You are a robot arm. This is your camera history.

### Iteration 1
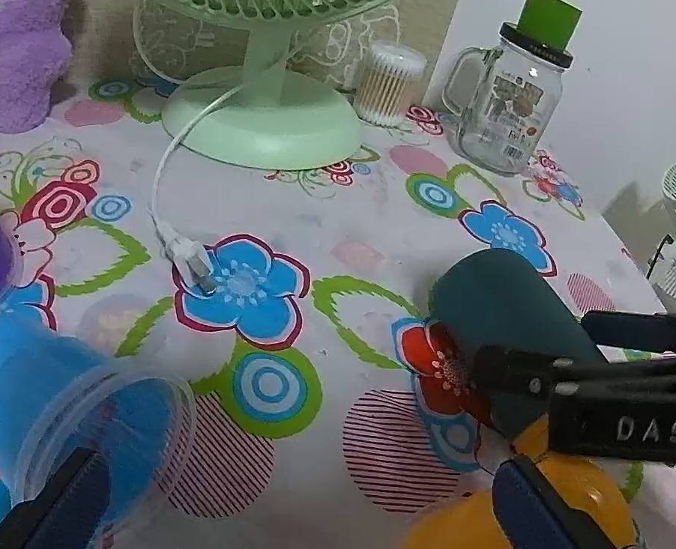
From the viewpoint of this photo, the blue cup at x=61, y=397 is 106 millimetres away.
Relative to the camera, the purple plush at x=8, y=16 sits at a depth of 248 millimetres.
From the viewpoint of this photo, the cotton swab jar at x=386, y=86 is 414 millimetres away.

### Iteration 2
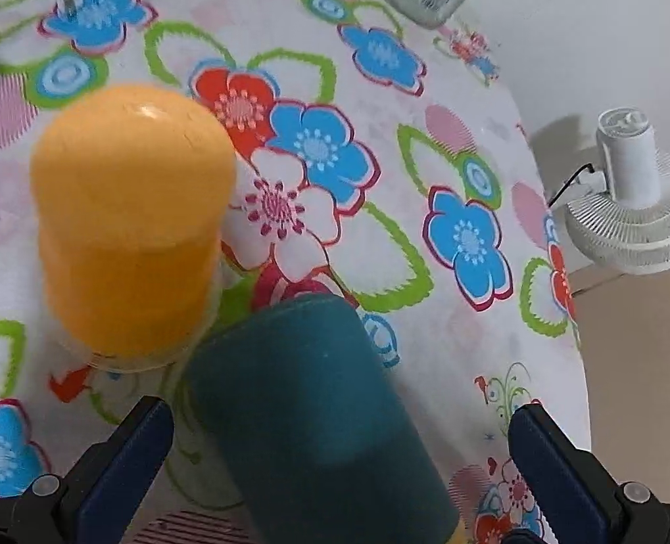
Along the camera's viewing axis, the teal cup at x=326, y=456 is 107 millimetres out.
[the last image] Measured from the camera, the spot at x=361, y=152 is 237 millimetres away.
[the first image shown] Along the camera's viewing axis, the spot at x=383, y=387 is 224 millimetres out.
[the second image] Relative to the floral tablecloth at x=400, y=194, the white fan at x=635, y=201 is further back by 293 millimetres.
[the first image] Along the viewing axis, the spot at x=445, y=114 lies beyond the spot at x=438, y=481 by 316 millimetres.
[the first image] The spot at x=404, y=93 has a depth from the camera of 425 millimetres.
